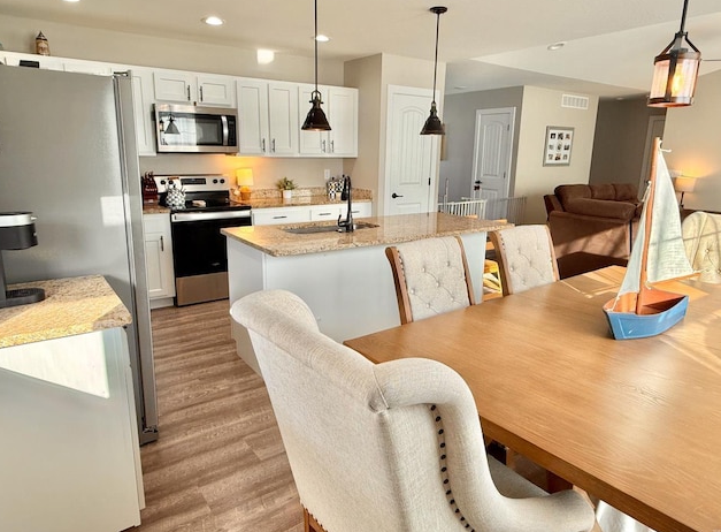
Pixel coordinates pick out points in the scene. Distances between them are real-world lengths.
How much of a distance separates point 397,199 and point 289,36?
79.5 inches

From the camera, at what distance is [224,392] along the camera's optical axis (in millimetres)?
2880

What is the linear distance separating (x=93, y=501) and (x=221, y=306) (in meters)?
2.87

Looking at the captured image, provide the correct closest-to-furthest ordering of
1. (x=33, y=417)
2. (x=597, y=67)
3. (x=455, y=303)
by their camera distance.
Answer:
(x=33, y=417) < (x=455, y=303) < (x=597, y=67)

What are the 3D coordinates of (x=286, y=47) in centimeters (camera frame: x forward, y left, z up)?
(488, 76, 225)

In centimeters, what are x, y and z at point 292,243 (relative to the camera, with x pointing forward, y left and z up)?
(274, 39, 13)

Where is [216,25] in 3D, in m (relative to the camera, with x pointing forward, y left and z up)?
(4.03, 1.23, 2.05)

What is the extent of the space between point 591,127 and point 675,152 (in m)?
1.80

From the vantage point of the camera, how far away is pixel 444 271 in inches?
84.8

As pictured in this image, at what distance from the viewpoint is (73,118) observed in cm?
191

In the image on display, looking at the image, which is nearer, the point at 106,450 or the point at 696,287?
the point at 106,450

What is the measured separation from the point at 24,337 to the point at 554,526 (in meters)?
1.57

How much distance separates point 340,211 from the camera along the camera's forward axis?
5.24m

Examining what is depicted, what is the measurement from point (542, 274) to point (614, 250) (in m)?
3.05

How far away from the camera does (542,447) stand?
1.06 metres

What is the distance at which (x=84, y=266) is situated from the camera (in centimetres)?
204

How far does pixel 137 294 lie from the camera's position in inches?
85.8

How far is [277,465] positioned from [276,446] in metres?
0.16

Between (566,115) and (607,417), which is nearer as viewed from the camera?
(607,417)

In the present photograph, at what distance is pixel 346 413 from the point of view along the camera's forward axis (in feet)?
2.57

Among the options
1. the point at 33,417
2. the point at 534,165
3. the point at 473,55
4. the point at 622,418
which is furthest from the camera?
the point at 534,165

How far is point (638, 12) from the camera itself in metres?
3.40
